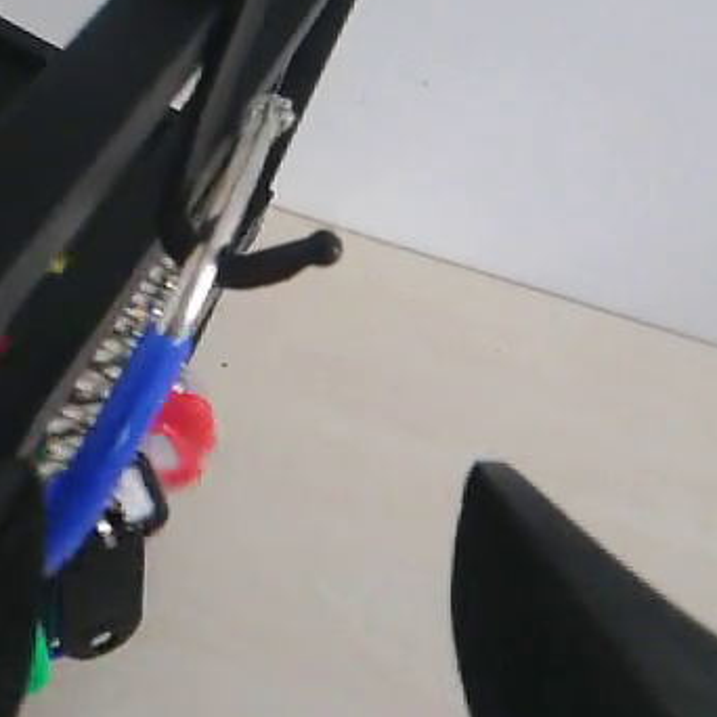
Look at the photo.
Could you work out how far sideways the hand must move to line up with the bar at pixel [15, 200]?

Left 2 cm

